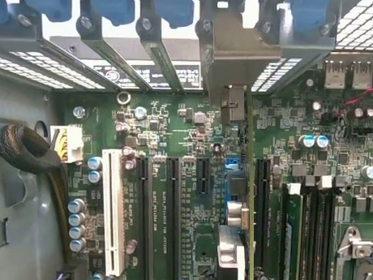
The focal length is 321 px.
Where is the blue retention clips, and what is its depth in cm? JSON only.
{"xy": [113, 4], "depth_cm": 9.6}
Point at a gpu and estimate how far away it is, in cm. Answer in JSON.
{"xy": [233, 268], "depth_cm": 12.3}
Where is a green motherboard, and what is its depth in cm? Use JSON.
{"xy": [178, 150], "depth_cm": 22.1}
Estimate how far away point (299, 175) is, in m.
0.22
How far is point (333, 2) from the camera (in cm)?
10.5
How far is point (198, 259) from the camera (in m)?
0.23
